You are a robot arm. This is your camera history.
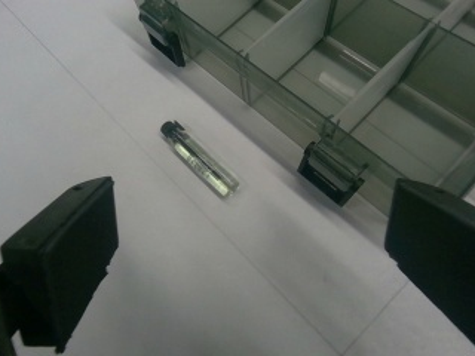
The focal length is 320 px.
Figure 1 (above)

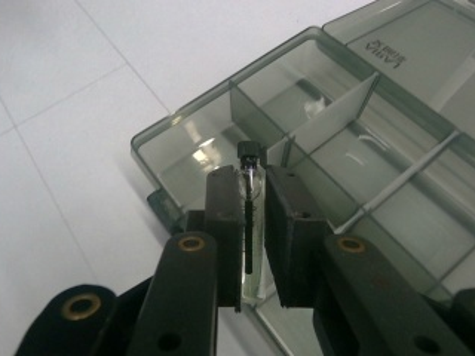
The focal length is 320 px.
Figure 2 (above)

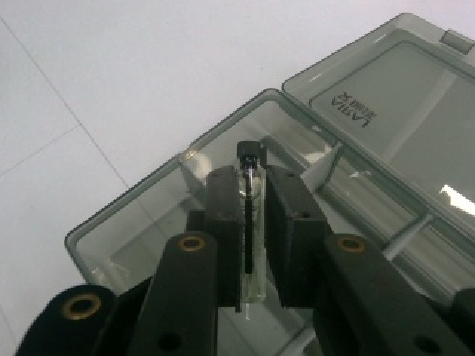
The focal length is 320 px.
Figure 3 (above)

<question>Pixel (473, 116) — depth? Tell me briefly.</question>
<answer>It's roughly 8.2 inches from the lens.</answer>
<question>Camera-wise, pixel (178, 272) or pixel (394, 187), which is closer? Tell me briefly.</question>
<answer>It's pixel (178, 272).</answer>
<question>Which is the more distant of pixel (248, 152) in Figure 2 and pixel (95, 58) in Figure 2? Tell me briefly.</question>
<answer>That's pixel (95, 58) in Figure 2.</answer>
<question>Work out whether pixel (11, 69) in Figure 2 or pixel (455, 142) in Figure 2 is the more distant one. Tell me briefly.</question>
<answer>Pixel (11, 69) in Figure 2, by depth.</answer>
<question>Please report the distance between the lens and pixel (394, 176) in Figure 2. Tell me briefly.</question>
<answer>Looks like 7.6 inches.</answer>
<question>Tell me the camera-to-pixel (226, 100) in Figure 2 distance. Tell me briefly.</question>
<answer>Pixel (226, 100) in Figure 2 sits about 7.3 inches away.</answer>
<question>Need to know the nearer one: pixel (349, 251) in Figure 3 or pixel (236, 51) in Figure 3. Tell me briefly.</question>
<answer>Pixel (349, 251) in Figure 3, I think.</answer>
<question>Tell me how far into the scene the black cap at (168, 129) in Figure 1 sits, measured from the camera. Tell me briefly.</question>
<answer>The depth is 6.7 inches.</answer>
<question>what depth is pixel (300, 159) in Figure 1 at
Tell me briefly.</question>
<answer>Somewhere near 6.5 inches.</answer>
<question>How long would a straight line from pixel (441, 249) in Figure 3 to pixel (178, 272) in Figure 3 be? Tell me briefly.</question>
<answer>Around 6.4 inches.</answer>
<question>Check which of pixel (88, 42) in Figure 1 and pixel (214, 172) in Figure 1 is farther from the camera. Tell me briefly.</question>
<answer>Pixel (88, 42) in Figure 1 is further.</answer>
